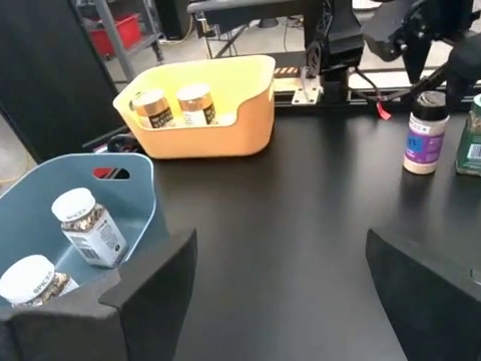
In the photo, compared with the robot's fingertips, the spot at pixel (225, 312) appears lower.
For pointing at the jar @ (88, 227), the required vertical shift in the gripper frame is down.
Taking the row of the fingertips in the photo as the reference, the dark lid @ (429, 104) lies above it.
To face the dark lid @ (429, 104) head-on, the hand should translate 21.6 centimeters to the right and 0.9 centimeters up.
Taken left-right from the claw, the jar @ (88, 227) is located 20.7 centimeters to the left.
